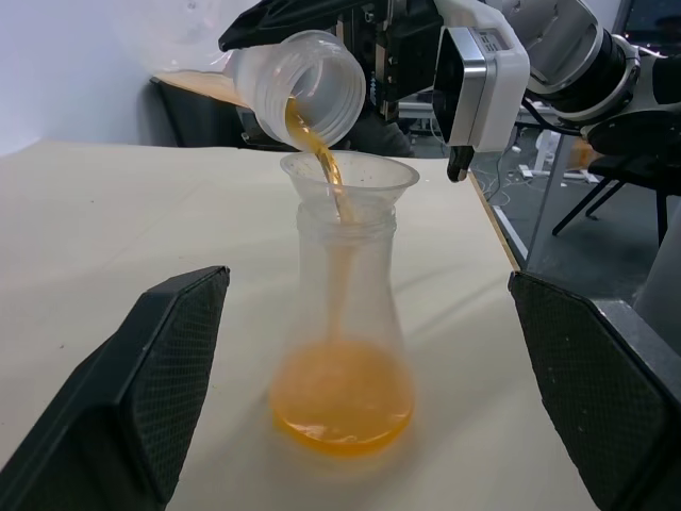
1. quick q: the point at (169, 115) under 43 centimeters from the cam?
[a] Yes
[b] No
b
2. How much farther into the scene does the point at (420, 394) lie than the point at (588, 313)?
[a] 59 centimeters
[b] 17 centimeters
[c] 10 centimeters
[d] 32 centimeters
b
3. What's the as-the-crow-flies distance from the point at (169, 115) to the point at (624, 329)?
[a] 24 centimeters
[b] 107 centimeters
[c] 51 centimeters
b
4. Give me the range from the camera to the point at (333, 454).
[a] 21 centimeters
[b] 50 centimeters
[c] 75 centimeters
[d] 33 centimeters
a
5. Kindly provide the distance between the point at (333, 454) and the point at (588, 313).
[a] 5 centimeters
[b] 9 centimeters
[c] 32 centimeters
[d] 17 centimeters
d
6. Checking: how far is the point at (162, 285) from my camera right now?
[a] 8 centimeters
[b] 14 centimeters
a
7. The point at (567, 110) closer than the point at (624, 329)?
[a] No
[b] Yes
a
